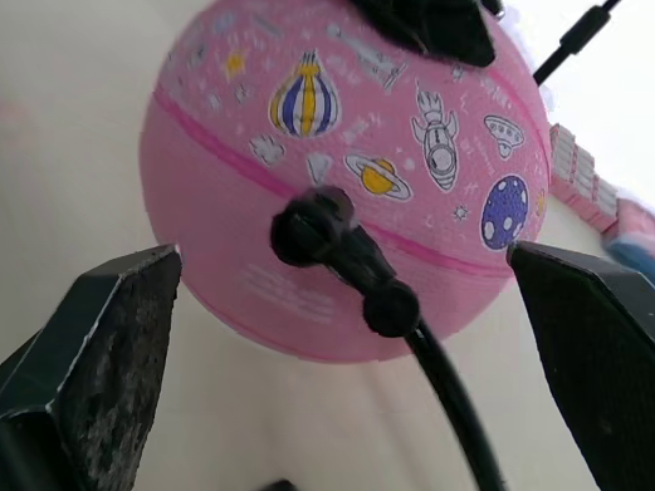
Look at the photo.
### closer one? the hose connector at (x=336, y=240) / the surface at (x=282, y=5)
hose connector at (x=336, y=240)

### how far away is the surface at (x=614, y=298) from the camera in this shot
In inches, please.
2.8

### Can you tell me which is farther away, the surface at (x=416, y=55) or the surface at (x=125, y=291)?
surface at (x=416, y=55)

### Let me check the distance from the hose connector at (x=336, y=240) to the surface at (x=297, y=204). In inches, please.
0.5

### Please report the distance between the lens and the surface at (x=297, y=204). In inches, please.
4.6

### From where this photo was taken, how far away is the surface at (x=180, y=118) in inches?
5.9

